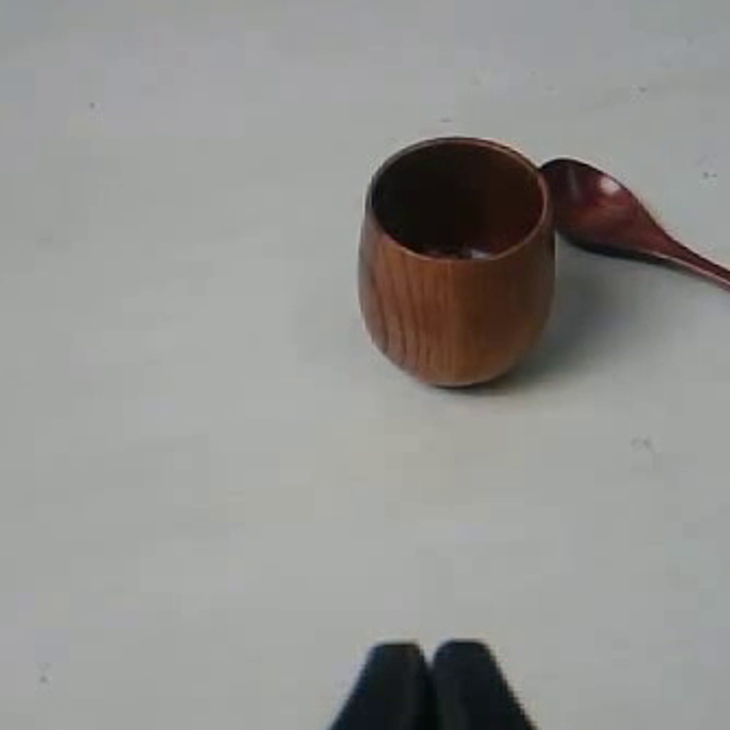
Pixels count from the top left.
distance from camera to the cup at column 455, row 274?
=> 36.4 centimetres
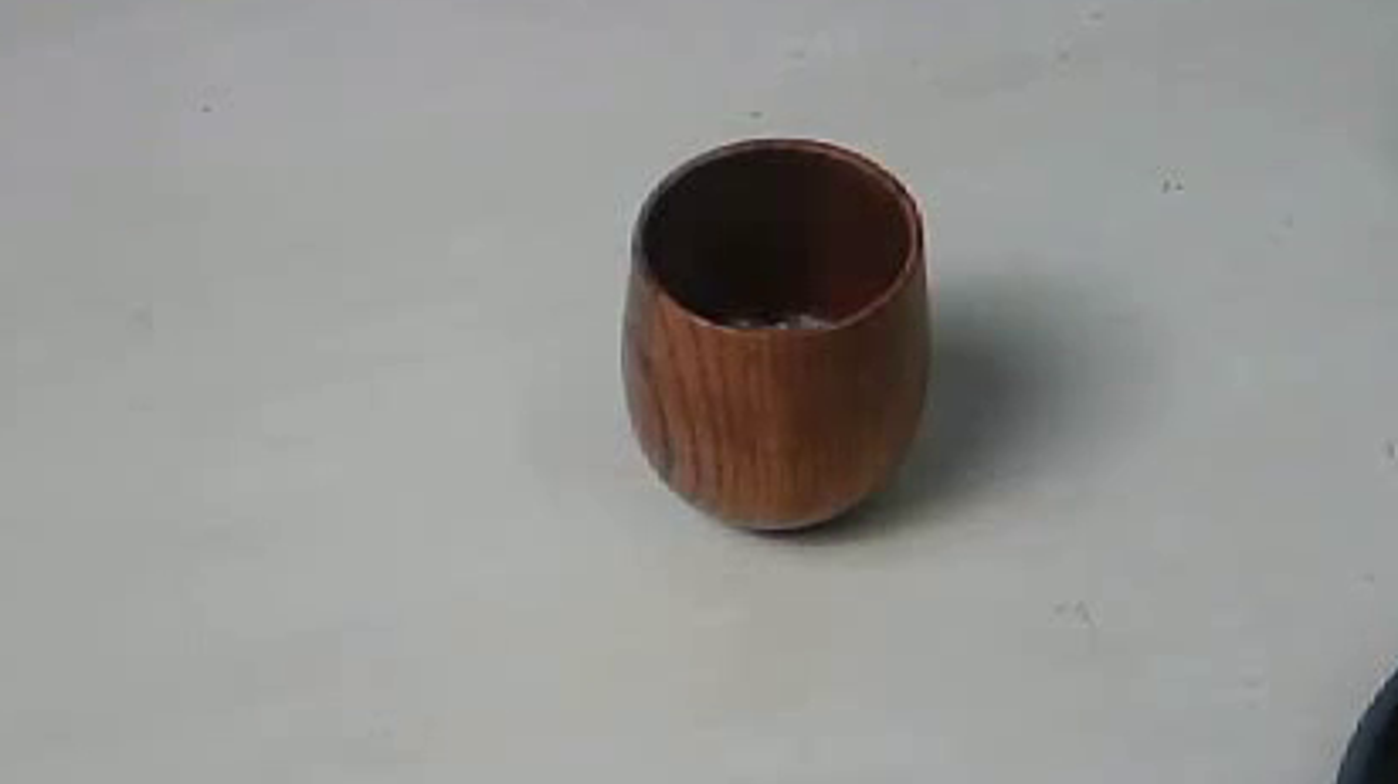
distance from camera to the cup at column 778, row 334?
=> 35.8 centimetres
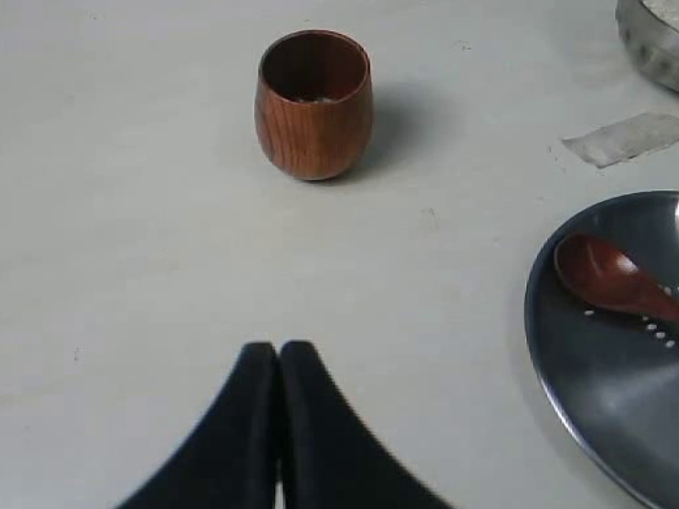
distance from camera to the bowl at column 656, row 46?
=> 43.8 centimetres
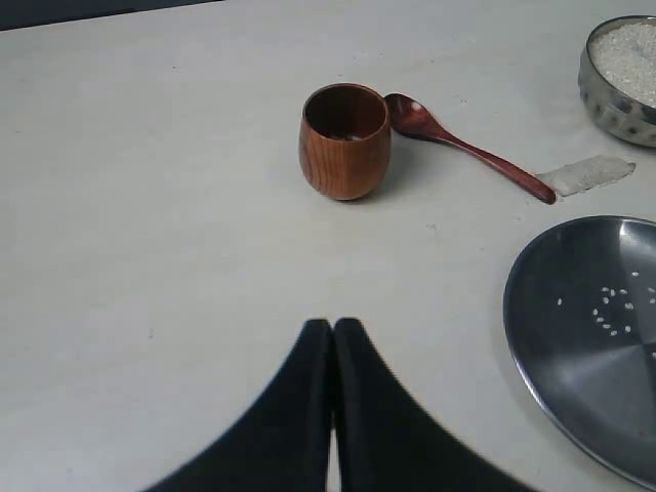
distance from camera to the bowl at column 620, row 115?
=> 44.6 centimetres
